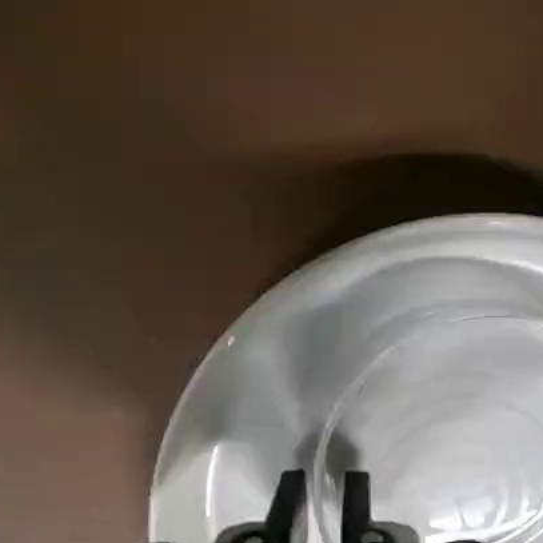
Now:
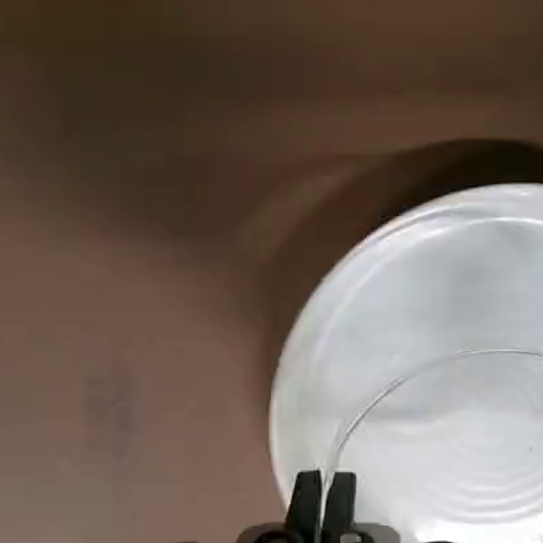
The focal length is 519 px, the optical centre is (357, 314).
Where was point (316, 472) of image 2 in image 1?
on the gripper
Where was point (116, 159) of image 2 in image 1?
out of view
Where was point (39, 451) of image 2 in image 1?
out of view
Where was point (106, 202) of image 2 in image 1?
out of view
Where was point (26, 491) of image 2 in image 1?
out of view
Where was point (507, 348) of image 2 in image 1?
[468, 424]
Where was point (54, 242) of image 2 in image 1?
out of view
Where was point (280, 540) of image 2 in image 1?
on the gripper
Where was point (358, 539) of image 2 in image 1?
on the gripper
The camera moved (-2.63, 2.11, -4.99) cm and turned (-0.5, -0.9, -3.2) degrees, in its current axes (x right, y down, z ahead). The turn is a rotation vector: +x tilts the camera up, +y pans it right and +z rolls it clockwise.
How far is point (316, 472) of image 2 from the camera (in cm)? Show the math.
Same point in image 1: it moves with the camera, so can't triangulate
Depth by eye: about 14.8 cm
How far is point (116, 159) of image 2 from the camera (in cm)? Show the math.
Same point in image 1: out of view, so can't triangulate
Depth by eye: about 19.3 cm
